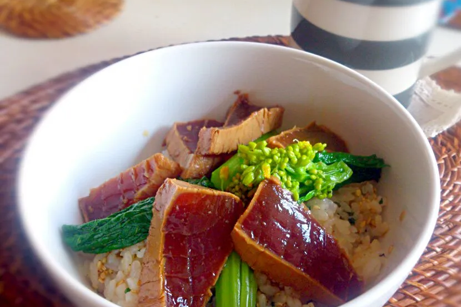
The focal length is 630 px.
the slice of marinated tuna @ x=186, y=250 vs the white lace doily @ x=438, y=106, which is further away The white lace doily is farther.
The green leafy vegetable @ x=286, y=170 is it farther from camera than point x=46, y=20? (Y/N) N
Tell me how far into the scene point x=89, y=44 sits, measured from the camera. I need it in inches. Roughly 14.5 in from the viewpoint.
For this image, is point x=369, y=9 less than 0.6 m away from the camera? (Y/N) Y
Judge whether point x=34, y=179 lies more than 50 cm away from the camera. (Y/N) N
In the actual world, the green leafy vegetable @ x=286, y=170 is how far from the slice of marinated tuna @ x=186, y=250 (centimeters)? My estimate is 4.6 cm.
